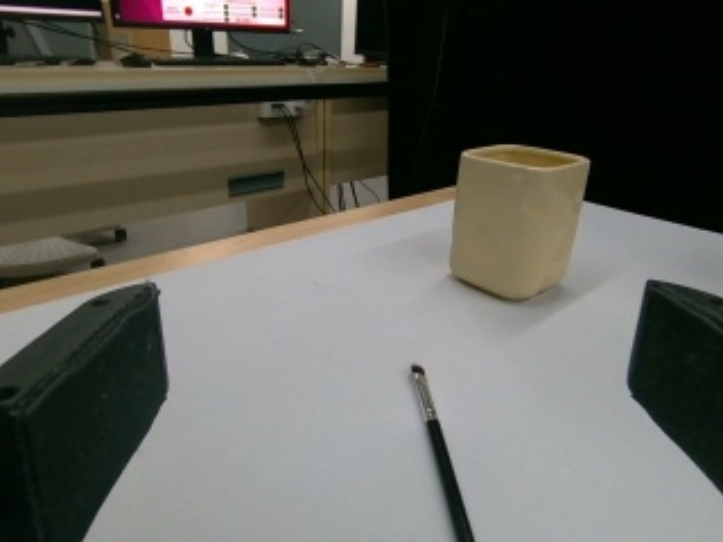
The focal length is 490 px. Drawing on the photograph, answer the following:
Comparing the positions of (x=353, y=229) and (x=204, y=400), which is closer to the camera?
(x=204, y=400)

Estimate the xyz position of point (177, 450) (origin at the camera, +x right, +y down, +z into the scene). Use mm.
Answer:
(-92, 90, 241)

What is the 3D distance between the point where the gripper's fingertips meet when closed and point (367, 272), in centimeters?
33.3

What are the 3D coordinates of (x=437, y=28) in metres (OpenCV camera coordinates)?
(0.205, -0.663, 1.342)

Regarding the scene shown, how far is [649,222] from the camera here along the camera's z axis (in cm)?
60.2

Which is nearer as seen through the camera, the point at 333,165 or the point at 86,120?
the point at 86,120

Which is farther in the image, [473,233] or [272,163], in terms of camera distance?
[272,163]

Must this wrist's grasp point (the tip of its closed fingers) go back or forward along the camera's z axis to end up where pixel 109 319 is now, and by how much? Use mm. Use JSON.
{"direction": "back", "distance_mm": 38}

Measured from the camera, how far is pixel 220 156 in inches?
60.00

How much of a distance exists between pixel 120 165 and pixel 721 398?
1502mm

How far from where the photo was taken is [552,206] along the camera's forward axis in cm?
36.7

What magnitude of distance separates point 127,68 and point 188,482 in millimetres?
1318

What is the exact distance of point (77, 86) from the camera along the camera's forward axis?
1.16m

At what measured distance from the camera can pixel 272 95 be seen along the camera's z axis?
4.211 ft

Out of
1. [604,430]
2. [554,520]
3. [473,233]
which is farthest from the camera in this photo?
[473,233]

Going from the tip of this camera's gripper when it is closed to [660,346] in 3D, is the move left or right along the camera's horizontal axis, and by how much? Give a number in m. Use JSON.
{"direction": "right", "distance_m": 0.047}

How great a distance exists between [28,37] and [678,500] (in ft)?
7.17

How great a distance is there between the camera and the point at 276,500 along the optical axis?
21.7cm

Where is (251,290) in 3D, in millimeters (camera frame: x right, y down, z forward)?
(-92, 16, 407)

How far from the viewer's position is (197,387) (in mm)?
286

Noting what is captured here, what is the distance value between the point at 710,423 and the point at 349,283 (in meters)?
0.35

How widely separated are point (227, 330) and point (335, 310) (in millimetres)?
83

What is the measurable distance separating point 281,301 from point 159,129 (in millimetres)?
1195

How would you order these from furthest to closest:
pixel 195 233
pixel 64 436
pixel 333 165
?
pixel 195 233
pixel 333 165
pixel 64 436

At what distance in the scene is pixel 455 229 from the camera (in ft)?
1.36

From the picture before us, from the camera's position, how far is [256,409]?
0.27 meters

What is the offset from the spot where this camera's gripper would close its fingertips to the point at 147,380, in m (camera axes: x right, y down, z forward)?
(-0.043, 0.012, -0.030)
